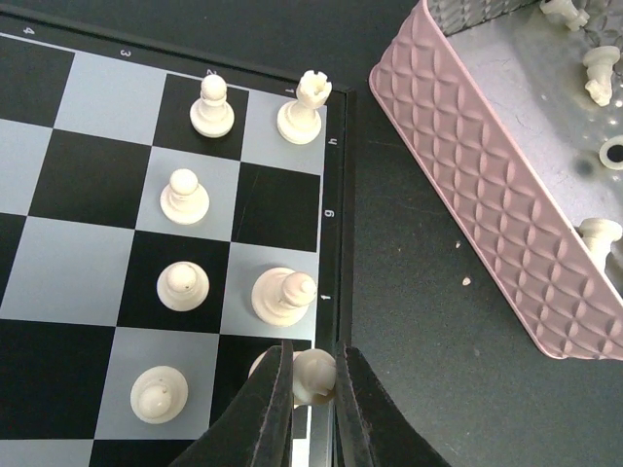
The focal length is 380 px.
The photo places pixel (442, 37) at a depth of 5.7in.
The range from the camera to pixel (338, 178) is 6.0in.
When pixel (502, 151) and pixel (64, 341) are compared by distance to the camera, the closer is pixel (64, 341).
As for pixel (600, 219) and pixel (282, 308), the farther away is pixel (600, 219).
